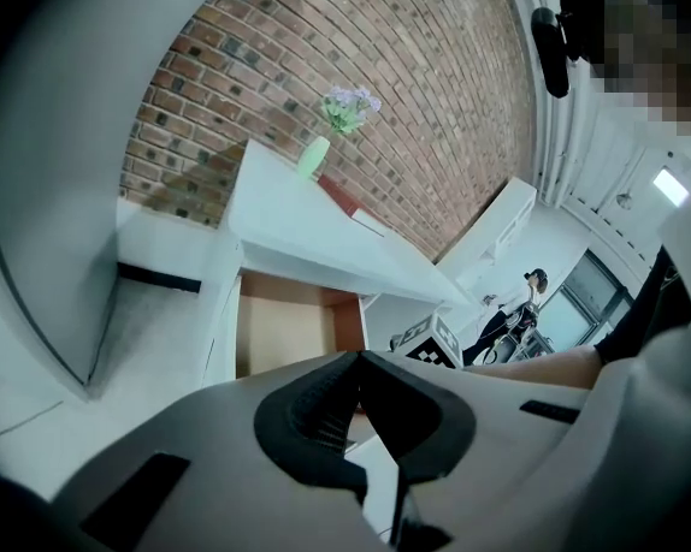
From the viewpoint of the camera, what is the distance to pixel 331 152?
680 mm

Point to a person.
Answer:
(518, 307)

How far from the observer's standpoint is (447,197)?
120.5 centimetres

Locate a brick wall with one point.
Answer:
[370,65]

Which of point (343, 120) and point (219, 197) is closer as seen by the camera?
point (343, 120)

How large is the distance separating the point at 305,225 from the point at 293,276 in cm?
9.2

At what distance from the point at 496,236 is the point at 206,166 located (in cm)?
214.4

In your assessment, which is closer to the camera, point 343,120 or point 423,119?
point 343,120

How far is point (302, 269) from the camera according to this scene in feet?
0.915

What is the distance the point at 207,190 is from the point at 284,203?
0.609 m

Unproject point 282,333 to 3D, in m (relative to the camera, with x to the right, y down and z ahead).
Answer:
(-0.142, 0.131, 0.395)

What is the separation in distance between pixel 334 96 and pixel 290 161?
0.314 meters

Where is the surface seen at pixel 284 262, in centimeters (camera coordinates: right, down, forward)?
(-8.7, -1.8, 25.3)

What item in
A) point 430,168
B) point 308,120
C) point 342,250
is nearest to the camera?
point 342,250

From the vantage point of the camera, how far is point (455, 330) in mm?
1603

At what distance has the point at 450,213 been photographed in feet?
4.505

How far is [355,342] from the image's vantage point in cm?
45.2

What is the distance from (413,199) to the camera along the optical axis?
3.533 feet

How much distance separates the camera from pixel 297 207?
0.272 m
